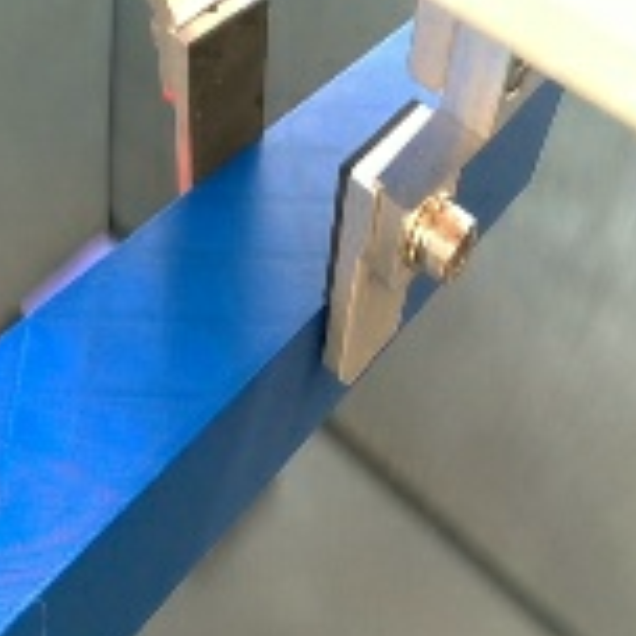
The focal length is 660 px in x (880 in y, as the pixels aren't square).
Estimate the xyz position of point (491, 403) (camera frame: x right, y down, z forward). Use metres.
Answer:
(0.096, 0.037, 0.379)

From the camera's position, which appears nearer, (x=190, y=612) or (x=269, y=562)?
(x=190, y=612)

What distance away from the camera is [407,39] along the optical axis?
0.682 ft

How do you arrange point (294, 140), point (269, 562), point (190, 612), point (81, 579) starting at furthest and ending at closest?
1. point (269, 562)
2. point (190, 612)
3. point (294, 140)
4. point (81, 579)

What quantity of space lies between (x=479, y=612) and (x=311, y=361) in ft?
0.857

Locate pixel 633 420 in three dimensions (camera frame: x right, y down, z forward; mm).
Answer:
(159, 40, 348)

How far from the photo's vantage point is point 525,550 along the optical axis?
1.217 feet

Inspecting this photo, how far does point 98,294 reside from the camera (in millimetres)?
139

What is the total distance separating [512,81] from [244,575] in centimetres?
28.2

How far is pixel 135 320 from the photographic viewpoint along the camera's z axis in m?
0.136

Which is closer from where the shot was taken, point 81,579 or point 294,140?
point 81,579

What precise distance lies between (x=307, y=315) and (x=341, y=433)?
0.899 ft

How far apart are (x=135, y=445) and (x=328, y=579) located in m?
0.262

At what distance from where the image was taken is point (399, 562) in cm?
37.4

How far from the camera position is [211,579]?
35.0 centimetres

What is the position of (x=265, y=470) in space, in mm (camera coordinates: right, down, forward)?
(-13, 28, 155)

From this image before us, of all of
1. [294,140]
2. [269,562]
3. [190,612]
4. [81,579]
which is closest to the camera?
[81,579]

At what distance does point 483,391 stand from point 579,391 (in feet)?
0.160

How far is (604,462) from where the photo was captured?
355 millimetres

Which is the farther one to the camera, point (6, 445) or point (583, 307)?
point (583, 307)

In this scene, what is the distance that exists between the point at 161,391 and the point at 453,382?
28.2 centimetres

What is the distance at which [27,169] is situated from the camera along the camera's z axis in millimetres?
426

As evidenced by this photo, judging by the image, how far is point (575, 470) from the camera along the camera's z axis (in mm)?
362
